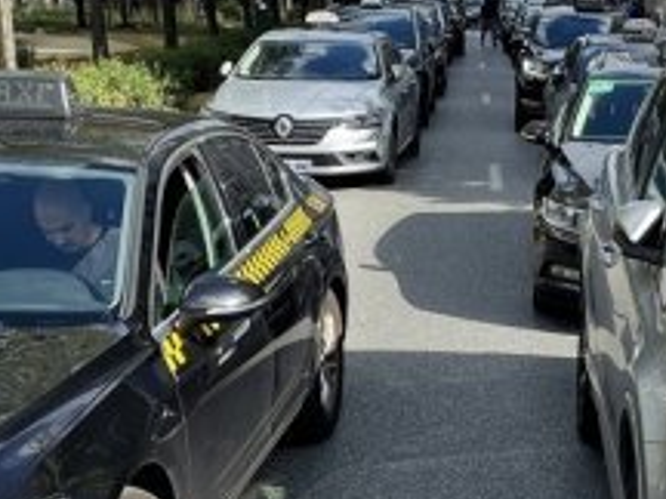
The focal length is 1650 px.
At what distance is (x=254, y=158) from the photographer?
22.7 feet

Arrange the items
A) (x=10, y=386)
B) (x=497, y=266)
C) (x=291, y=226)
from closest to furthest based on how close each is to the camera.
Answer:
(x=10, y=386) → (x=291, y=226) → (x=497, y=266)

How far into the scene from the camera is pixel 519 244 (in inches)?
508

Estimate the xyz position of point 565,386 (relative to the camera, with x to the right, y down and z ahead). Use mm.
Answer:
(1152, 679, 8071)

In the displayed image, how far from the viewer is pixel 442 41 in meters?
38.0

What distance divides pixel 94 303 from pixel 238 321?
0.78 meters

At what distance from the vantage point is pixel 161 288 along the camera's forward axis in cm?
502

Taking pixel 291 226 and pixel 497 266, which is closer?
pixel 291 226

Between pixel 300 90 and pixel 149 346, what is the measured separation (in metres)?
12.5

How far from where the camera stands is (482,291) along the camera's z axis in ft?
35.6

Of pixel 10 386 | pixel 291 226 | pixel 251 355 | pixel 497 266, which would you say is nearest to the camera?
pixel 10 386

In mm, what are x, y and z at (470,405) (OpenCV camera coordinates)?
(649, 736, 7730)

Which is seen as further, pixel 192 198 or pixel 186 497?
pixel 192 198

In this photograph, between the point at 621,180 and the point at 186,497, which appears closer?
the point at 186,497

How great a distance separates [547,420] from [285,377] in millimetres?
1768

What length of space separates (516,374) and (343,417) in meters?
1.18

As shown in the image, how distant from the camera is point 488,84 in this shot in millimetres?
36635

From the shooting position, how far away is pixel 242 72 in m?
18.1

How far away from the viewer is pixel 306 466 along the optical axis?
6.76 meters

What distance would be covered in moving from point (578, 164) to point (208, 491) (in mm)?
6050

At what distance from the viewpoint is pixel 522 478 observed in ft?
21.3

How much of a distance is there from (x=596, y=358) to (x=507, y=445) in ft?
3.16

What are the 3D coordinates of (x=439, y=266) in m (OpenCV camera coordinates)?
(0.77, 0.12, 11.86)
